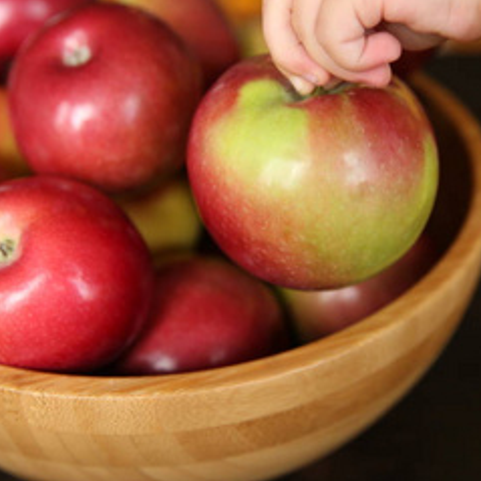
(1) Need depth of the apple located at [310, 176] from the camera. (Unit: centimetres)
Solution: approx. 40.9 centimetres
(2) How wide is the apple located at [310, 176] where the fingers would close on it (centimetres)?
Solution: approx. 7.5 centimetres
